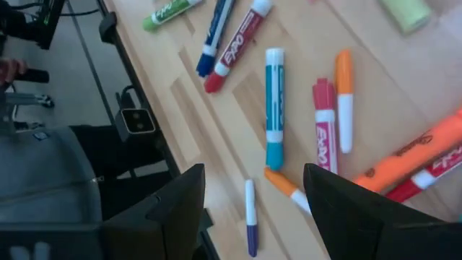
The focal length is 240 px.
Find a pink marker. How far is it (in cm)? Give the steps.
Location: (323, 89)
Edge pixels: (316, 126), (334, 125)
Apparent span = √((334 − 316)² + (126 − 125)²) = 18 px
Physical span ≈ 1.5 cm
Distance from the camera = focal length × physical span ÷ apparent span = 240 × 1.5 ÷ 18 = 20.0 cm
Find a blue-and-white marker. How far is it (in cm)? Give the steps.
Location: (275, 53)
Edge pixels: (274, 48), (274, 170)
Apparent span = 170 − 48 = 122 px
Physical span ≈ 12.0 cm
Distance from the camera = focal length × physical span ÷ apparent span = 240 × 12.0 ÷ 122 = 23.6 cm
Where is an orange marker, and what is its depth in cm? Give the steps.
Location: (442, 137)
Edge pixels: (407, 144), (422, 166)
Apparent span = √((422 − 407)² + (166 − 144)²) = 27 px
Physical span ≈ 1.8 cm
Distance from the camera = focal length × physical span ÷ apparent span = 240 × 1.8 ÷ 27 = 16.0 cm
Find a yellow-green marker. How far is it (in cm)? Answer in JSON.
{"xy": [151, 22], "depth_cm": 34.1}
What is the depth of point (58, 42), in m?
2.679
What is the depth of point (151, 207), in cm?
6.6
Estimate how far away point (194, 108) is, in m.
0.319
